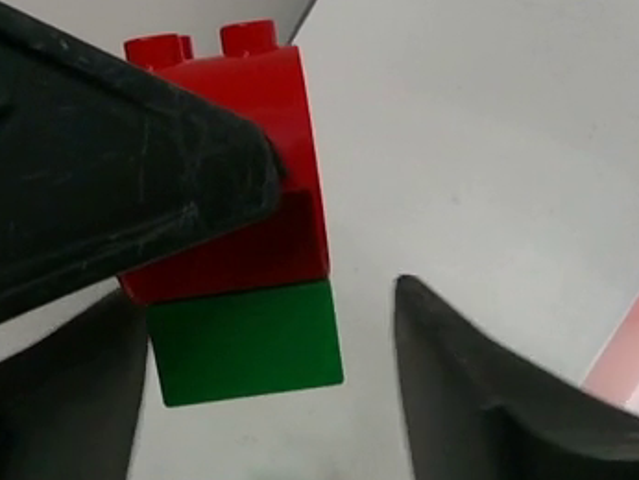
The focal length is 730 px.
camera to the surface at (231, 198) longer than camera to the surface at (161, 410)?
No.
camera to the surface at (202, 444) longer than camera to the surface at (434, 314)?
Yes.
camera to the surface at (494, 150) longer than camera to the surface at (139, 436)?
No.
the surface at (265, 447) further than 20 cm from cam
Yes.
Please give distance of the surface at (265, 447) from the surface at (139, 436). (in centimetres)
14.0
